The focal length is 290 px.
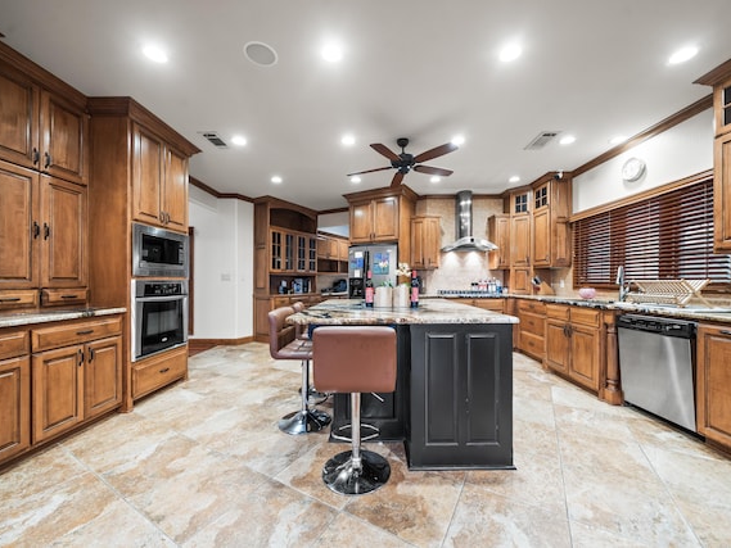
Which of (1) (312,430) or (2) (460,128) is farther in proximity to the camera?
(2) (460,128)

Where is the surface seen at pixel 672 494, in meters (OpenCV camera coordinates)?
(1.66, 1.19, 1.48)

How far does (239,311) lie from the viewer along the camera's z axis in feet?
18.0

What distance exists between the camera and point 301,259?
255 inches

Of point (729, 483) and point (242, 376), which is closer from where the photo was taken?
point (729, 483)

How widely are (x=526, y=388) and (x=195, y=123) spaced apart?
4418mm

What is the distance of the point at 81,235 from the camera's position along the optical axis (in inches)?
105

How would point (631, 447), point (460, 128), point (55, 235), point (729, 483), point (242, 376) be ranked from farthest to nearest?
point (242, 376) → point (460, 128) → point (55, 235) → point (631, 447) → point (729, 483)

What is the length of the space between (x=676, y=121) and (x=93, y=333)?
17.9ft

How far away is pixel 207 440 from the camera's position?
7.16ft

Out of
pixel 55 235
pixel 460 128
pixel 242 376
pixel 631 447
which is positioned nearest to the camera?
pixel 631 447

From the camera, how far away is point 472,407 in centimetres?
174

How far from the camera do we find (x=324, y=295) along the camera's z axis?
6.77m

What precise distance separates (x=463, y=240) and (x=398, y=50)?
3.35m

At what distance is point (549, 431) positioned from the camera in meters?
2.16

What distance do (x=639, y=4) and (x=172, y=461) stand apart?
12.9ft

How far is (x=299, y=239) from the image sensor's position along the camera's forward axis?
21.1 feet

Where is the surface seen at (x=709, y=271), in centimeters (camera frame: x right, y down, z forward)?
(304, -2, 240)

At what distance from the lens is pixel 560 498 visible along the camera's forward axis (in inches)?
58.3

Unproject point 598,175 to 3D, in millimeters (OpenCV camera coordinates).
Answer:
(3049, -1292, 3640)

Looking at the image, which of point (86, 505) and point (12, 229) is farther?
point (12, 229)

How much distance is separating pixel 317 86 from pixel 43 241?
8.01ft

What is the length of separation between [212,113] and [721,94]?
426 cm
